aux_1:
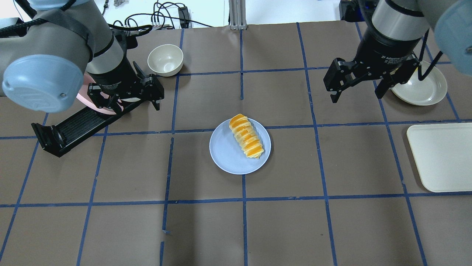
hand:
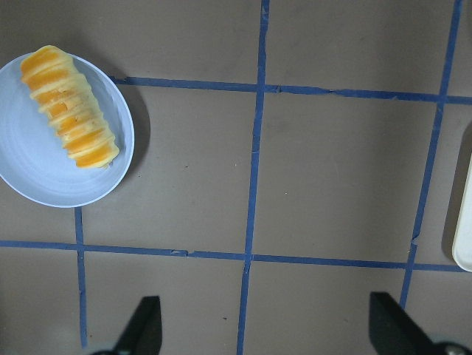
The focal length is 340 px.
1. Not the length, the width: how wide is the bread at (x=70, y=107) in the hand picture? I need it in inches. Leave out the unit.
2.4
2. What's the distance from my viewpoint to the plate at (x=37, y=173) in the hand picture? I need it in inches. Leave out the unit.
18.4
